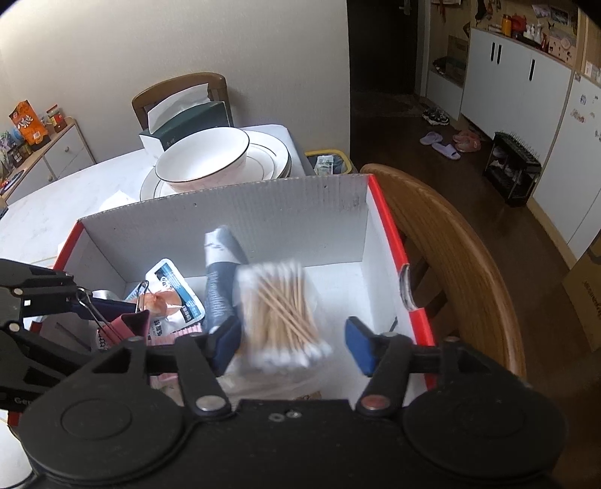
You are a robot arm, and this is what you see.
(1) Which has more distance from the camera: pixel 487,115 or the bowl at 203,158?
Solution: Pixel 487,115.
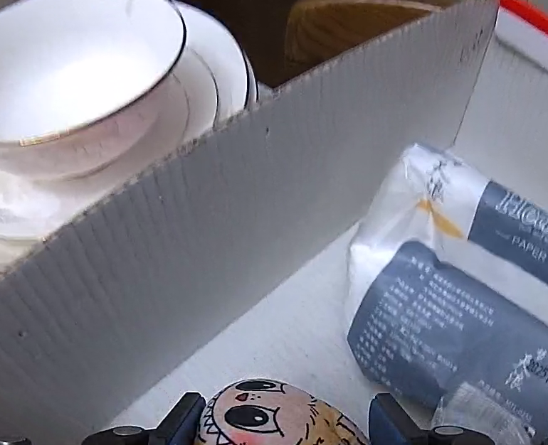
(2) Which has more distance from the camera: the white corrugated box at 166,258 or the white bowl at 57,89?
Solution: The white bowl.
